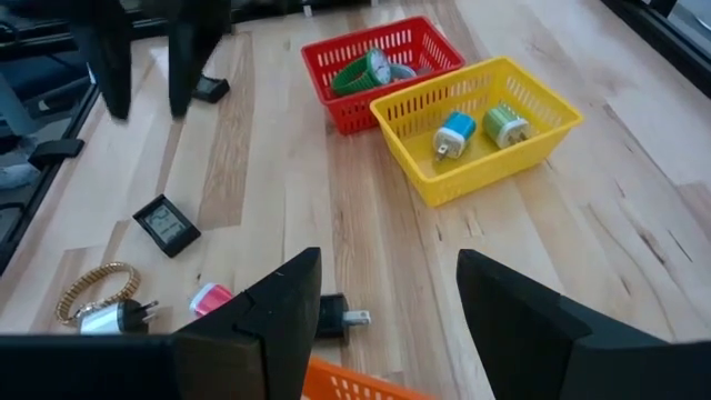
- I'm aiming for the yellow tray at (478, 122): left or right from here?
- Right, I think.
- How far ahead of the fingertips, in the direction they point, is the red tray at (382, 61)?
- About 34.2cm.
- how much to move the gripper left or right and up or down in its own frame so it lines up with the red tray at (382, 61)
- It's 2.0cm right and 6.1cm up.
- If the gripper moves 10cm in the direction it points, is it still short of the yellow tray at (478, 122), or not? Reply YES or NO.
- YES
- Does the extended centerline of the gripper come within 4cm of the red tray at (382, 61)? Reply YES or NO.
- NO
